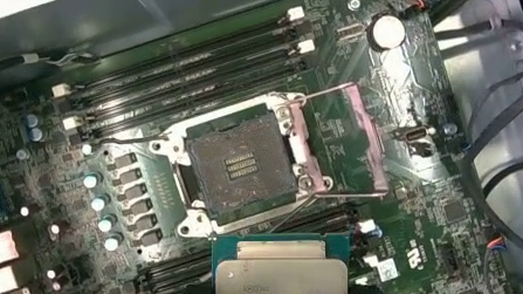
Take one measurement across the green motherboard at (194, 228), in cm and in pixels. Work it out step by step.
True size: about 28.2 cm
Endpoints: (19, 280), (461, 151)
Size in pixels = sqrt((461 - 19)^2 + (280 - 151)^2) = 460 px
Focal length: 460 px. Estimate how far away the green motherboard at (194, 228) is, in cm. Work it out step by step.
Depth = focal length * true size / size in pixels = 460 * 28.2 / 460 = 28.2 cm
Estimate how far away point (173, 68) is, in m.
0.29
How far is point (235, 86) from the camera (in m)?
0.29
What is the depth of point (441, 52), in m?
0.31
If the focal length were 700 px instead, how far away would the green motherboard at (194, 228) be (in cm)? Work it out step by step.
Depth = focal length * true size / size in pixels = 700 * 28.2 / 460 = 42.9 cm
